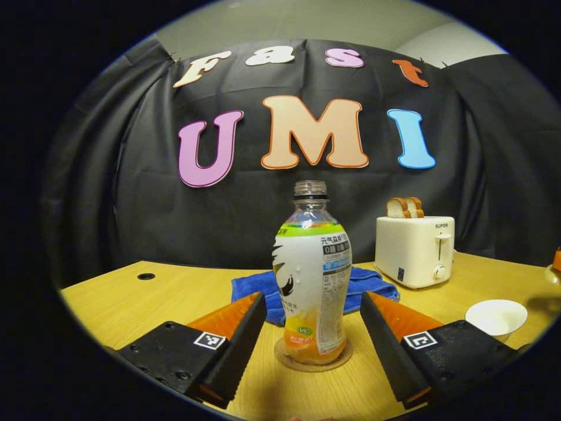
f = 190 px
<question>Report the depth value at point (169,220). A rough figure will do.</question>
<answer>0.58 meters</answer>
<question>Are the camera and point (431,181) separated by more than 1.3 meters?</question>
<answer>No</answer>
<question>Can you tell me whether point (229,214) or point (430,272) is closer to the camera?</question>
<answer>Point (430,272)</answer>
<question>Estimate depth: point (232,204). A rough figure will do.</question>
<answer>0.57 meters</answer>
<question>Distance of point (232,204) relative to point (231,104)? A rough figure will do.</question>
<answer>0.43 meters</answer>
